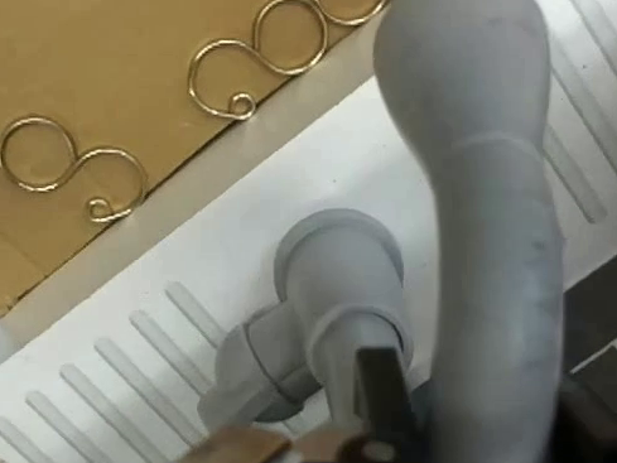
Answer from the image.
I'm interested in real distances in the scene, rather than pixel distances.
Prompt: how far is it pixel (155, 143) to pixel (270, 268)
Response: approx. 0.137 meters

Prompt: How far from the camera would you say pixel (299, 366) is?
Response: approx. 0.289 meters

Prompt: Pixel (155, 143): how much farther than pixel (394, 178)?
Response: approx. 0.117 meters

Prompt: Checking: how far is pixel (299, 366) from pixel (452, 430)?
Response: approx. 0.142 meters

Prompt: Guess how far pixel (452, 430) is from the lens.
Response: approx. 0.150 meters

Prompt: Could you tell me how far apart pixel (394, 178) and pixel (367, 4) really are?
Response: approx. 0.142 meters

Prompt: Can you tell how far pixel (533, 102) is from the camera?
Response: approx. 0.177 meters

